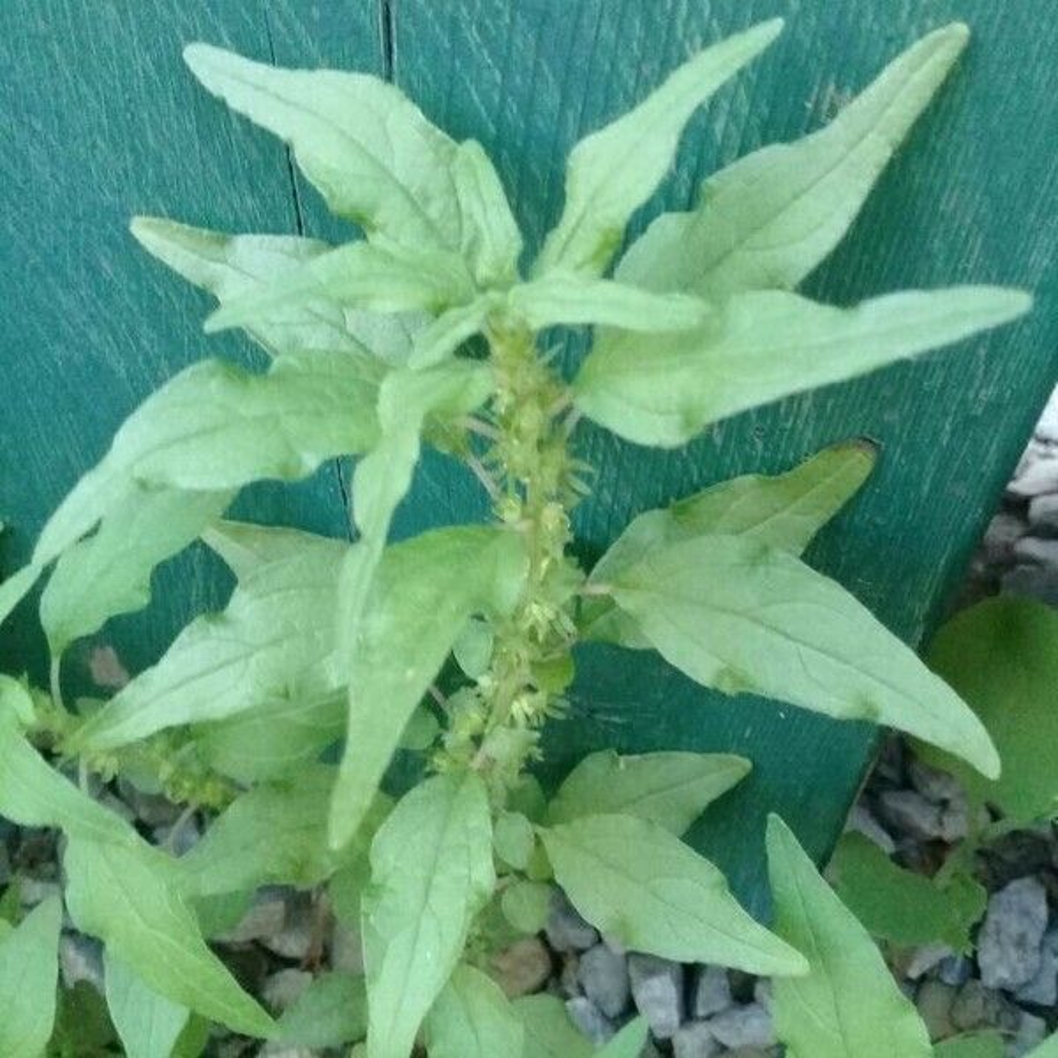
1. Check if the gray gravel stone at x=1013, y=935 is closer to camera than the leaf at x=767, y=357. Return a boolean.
false
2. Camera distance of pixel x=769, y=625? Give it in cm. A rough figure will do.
Roughly 41 cm from the viewpoint.
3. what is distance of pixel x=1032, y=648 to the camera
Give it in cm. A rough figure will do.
Roughly 53 cm.
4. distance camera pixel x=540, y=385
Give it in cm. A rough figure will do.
It's about 38 cm away.
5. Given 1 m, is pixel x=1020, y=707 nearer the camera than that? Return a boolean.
true
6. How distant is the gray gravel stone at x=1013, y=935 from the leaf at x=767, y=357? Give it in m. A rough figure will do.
Around 0.27 m, point to point.
